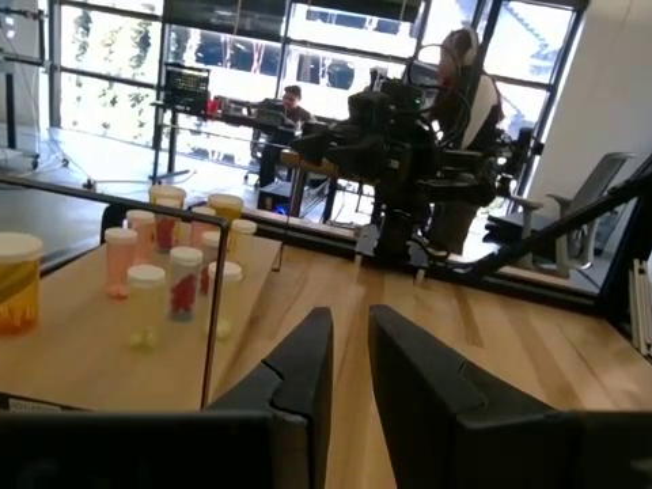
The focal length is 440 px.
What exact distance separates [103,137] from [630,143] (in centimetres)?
473.3

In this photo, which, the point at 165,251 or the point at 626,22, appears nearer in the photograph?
the point at 165,251

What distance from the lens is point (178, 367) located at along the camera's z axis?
0.317 m

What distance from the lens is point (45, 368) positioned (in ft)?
0.936

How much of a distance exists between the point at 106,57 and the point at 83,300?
14.843 feet

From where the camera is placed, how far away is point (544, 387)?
1.587 ft

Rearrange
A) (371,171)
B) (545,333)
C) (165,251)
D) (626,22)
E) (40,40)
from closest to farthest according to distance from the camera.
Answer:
(165,251)
(371,171)
(545,333)
(626,22)
(40,40)

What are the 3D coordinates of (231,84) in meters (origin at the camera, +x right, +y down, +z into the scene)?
(-0.885, -1.491, 4.085)

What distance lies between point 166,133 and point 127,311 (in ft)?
13.642

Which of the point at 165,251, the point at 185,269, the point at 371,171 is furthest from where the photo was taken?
the point at 371,171

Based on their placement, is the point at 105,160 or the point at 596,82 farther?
the point at 105,160

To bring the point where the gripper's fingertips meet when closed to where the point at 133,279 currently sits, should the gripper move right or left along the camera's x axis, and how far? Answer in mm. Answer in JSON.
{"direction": "left", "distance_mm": 142}

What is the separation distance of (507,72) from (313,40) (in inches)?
68.68

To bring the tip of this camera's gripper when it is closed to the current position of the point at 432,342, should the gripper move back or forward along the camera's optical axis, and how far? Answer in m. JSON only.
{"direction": "back", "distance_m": 0.027}

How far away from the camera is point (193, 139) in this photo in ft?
13.281

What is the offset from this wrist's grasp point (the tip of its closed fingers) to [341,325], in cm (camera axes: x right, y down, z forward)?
(1.2, 7.6, 41.7)

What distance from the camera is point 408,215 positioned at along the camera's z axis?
736 millimetres

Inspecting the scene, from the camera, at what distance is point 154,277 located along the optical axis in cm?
31.1

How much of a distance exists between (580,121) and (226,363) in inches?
163.58

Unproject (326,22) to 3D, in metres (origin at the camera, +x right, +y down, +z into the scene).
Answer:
(0.003, -2.003, 3.973)

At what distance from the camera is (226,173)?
401.7 centimetres

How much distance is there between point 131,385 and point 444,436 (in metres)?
0.279

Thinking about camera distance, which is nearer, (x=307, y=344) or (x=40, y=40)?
(x=307, y=344)

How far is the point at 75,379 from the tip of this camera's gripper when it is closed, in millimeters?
253

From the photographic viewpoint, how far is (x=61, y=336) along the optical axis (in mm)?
323

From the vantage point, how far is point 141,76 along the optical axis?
4.100m

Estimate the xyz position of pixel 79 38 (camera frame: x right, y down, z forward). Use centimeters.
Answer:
(-233.0, -194.5, 404.7)
